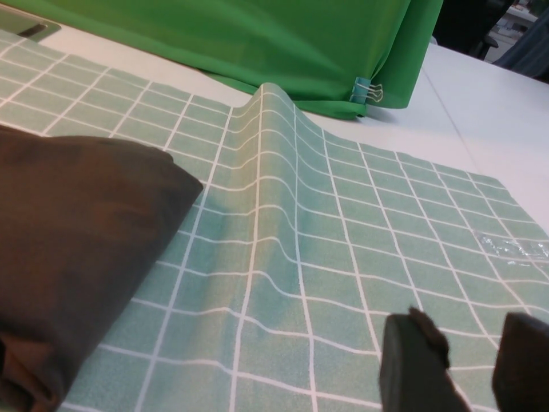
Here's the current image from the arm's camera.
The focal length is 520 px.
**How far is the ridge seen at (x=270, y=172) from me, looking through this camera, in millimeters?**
472 mm

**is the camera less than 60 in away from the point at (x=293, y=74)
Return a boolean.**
true

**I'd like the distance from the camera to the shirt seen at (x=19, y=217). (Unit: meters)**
0.287 m

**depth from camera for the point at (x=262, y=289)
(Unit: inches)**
14.0 in

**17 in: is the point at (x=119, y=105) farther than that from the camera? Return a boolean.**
true

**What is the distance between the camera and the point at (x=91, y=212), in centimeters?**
31.7 cm

